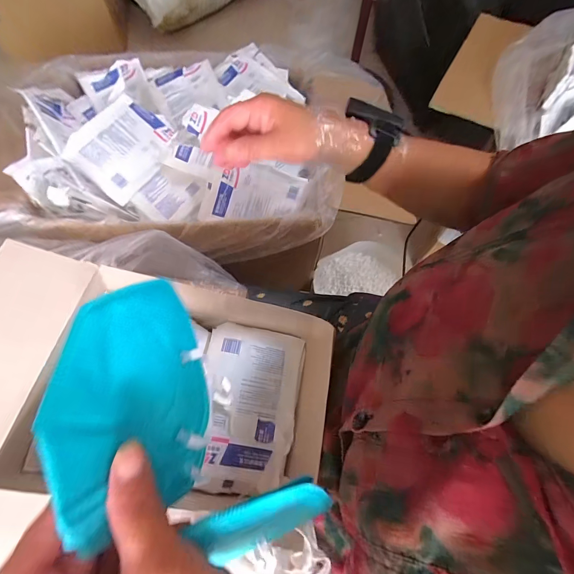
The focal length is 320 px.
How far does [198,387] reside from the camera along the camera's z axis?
9.00 inches

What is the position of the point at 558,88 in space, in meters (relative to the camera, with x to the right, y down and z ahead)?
(0.531, -0.387, 0.622)

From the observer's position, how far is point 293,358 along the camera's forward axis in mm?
434

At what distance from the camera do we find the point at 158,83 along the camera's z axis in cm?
63.4

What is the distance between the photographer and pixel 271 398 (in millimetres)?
405

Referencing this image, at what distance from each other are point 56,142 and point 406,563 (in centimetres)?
70.4

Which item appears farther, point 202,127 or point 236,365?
point 202,127

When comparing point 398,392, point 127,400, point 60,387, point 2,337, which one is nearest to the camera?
point 60,387

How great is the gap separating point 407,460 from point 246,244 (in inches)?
18.04

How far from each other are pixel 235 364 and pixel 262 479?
13.5cm

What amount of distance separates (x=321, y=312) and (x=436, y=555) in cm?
37.1

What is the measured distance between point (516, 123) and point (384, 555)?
761 millimetres

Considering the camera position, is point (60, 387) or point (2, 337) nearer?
point (60, 387)

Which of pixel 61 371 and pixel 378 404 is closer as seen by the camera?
pixel 61 371

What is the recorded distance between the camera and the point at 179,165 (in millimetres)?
575

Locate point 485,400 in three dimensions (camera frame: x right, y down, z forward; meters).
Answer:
(0.103, 0.059, 0.166)

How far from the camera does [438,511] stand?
159mm

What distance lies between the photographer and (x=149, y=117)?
0.582m

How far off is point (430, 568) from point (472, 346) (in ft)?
0.374

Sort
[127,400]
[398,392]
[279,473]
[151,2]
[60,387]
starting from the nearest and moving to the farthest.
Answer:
[60,387], [127,400], [398,392], [279,473], [151,2]

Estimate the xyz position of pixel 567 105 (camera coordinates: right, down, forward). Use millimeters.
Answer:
(566, -367, 643)

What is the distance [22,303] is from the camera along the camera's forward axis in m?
0.284

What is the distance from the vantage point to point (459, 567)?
149 millimetres
